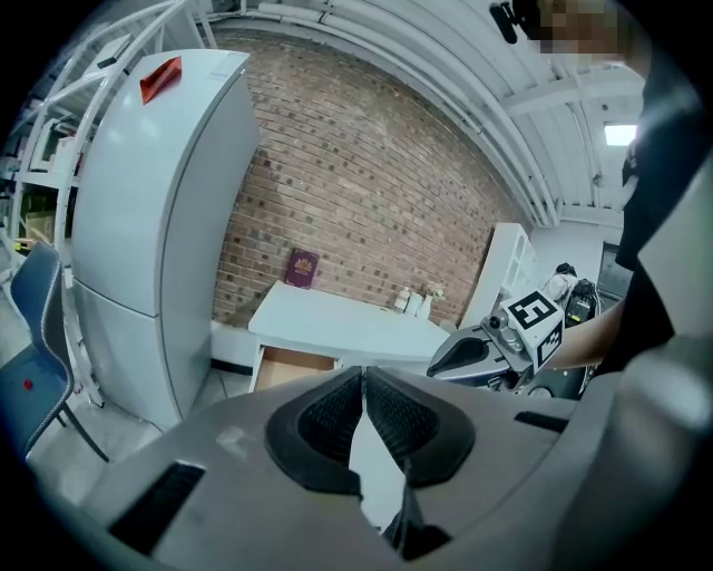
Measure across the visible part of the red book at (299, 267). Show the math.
Physical span ≈ 16.3 cm
Edge pixels: (288, 264), (314, 273)
Apparent span = √((314 − 288)² + (273 − 264)²) = 28 px
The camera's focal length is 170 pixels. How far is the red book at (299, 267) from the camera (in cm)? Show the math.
Depth = focal length × physical span ÷ apparent span = 170 × 16.3 ÷ 28 = 99.0 cm
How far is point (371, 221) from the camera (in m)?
1.07
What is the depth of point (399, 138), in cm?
97.0
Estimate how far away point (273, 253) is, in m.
0.92
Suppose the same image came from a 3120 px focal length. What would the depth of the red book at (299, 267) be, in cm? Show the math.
Depth = focal length × physical span ÷ apparent span = 3120 × 16.3 ÷ 28 = 1816.3 cm
